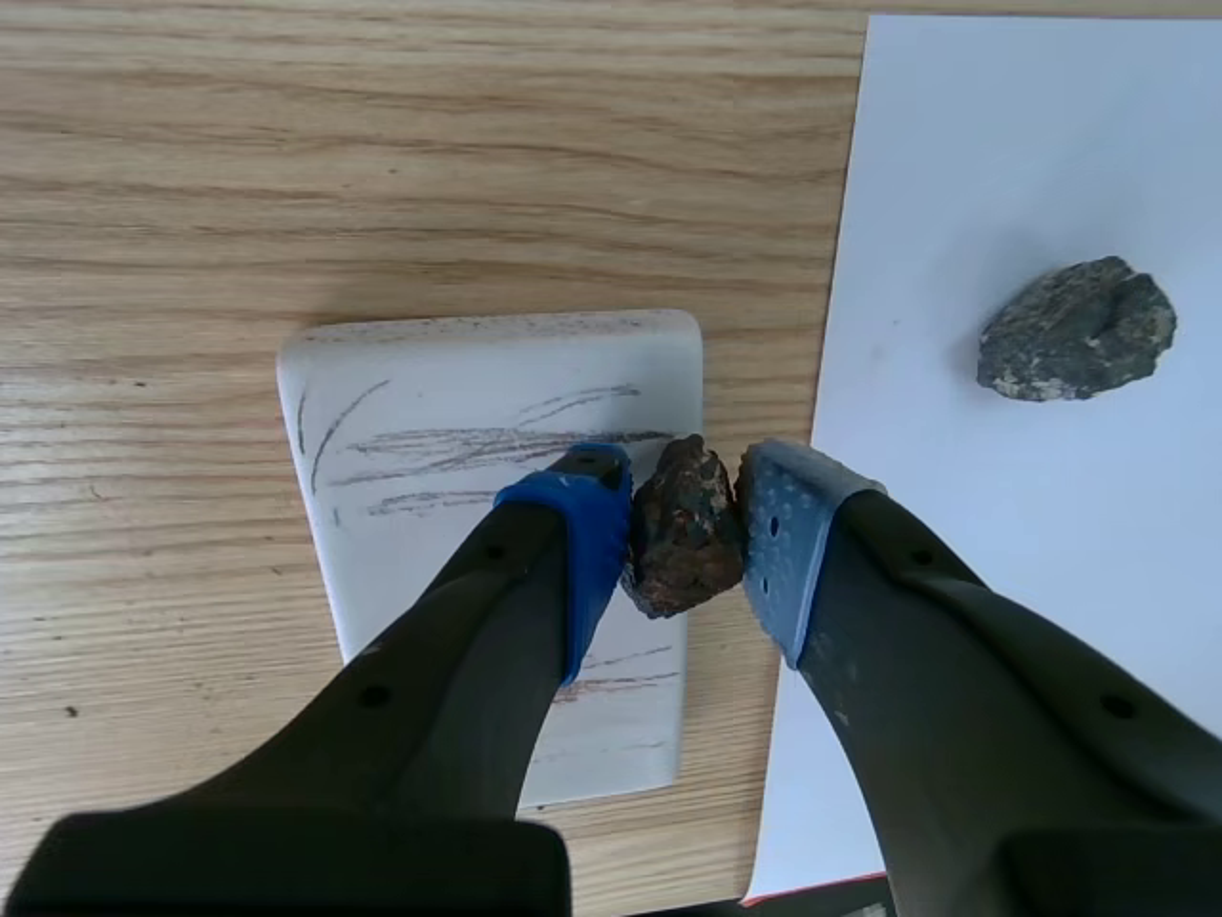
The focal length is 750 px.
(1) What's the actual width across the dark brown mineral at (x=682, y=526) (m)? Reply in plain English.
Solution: A grasp on the dark brown mineral at (x=682, y=526) requires a jaw opening of about 0.02 meters.
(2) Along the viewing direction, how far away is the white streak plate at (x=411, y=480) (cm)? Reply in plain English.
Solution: The z-distance from the camera to the white streak plate at (x=411, y=480) is 12 centimeters.
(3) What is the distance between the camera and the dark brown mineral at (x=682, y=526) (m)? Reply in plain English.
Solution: In camera coordinates, the dark brown mineral at (x=682, y=526) has a depth of 0.13 meters.
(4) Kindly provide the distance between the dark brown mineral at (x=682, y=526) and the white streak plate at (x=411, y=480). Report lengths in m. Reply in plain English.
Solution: The distance from the dark brown mineral at (x=682, y=526) to the white streak plate at (x=411, y=480) is 0.04 meters.
